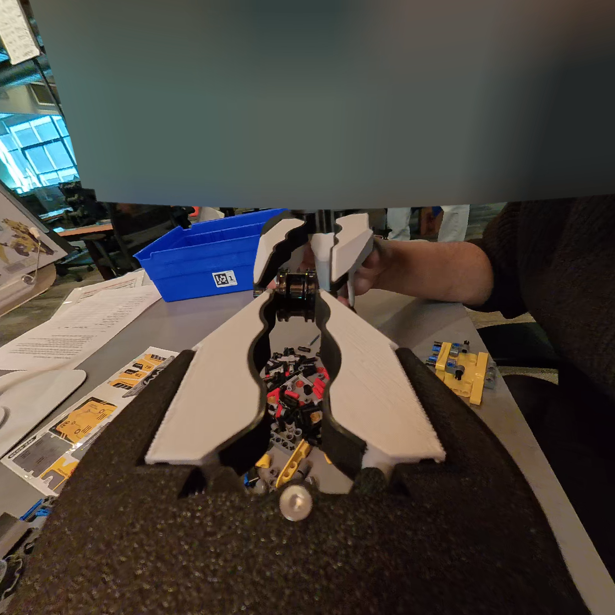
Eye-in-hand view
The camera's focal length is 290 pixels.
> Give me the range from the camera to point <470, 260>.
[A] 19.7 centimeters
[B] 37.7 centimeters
[B] 37.7 centimeters
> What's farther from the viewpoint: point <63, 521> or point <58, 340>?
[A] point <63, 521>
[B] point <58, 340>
[B] point <58, 340>
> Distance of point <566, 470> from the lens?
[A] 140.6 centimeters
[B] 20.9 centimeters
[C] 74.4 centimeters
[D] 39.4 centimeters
[B] 20.9 centimeters
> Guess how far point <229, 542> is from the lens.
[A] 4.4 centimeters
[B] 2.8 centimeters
[A] 4.4 centimeters
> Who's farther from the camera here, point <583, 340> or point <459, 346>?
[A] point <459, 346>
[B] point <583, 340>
[A] point <459, 346>
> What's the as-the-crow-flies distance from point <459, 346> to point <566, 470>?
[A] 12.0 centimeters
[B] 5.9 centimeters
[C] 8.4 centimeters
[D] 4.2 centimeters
[A] 12.0 centimeters
